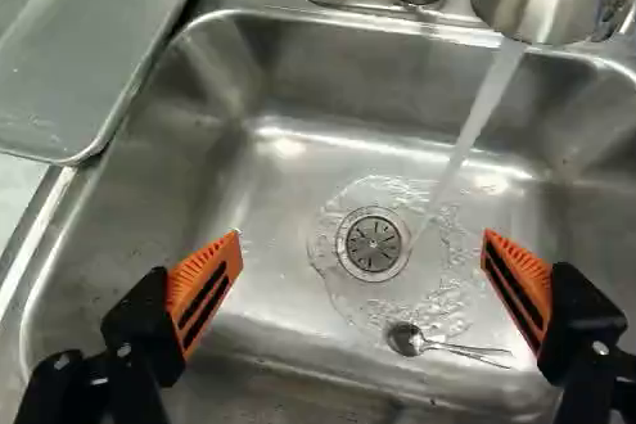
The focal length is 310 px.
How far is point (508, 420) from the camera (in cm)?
36.3
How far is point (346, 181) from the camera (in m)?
0.473
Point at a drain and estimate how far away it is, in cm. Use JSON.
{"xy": [370, 239], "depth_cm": 45.6}
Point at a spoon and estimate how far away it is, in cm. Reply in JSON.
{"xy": [405, 338], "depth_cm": 40.8}
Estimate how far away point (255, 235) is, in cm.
45.2
